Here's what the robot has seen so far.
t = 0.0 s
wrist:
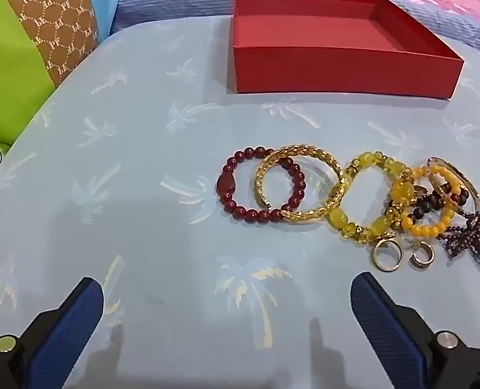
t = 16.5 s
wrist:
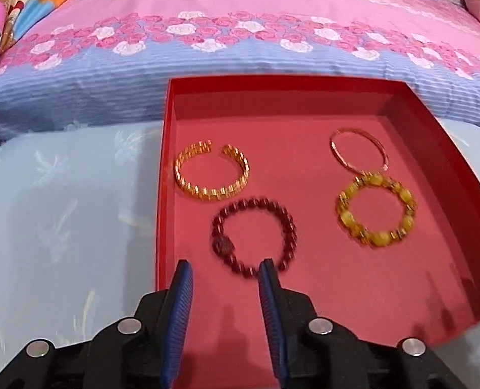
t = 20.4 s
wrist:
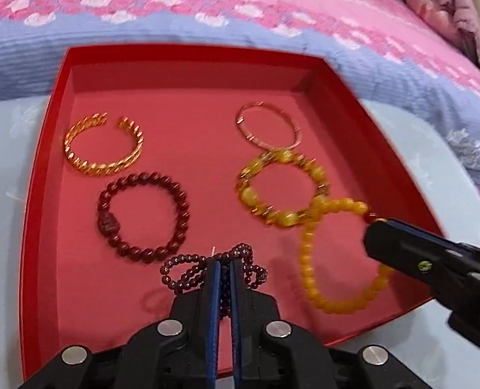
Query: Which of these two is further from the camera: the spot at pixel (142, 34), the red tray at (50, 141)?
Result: The spot at pixel (142, 34).
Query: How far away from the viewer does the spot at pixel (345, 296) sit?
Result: Roughly 188mm.
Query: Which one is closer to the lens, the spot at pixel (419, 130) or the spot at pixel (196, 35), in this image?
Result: The spot at pixel (196, 35).
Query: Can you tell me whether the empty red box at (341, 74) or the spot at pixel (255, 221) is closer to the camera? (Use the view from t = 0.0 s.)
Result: The spot at pixel (255, 221).
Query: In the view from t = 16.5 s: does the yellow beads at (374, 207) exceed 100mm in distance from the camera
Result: Yep.
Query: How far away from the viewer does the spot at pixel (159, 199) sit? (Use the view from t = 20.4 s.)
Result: Roughly 199mm.
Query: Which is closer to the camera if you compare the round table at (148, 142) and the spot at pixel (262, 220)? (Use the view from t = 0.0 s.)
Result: The spot at pixel (262, 220).
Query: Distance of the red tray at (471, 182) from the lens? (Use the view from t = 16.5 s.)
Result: Roughly 202mm.
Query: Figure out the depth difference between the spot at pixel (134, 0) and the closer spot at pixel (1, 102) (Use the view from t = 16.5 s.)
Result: Roughly 144mm.
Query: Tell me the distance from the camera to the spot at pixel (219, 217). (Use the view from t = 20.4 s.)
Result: Roughly 203mm.
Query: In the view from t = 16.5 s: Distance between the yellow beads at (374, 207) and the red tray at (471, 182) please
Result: Roughly 90mm.
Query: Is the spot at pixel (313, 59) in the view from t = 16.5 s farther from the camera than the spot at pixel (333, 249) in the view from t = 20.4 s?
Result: Yep.
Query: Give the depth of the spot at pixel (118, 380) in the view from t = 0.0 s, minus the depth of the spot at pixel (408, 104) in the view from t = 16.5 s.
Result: -146mm.
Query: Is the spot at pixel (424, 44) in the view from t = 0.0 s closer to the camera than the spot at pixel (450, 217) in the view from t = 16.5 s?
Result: Nope.
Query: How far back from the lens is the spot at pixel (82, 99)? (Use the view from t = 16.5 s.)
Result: Roughly 301mm.
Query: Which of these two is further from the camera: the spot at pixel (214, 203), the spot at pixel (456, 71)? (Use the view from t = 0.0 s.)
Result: The spot at pixel (456, 71).
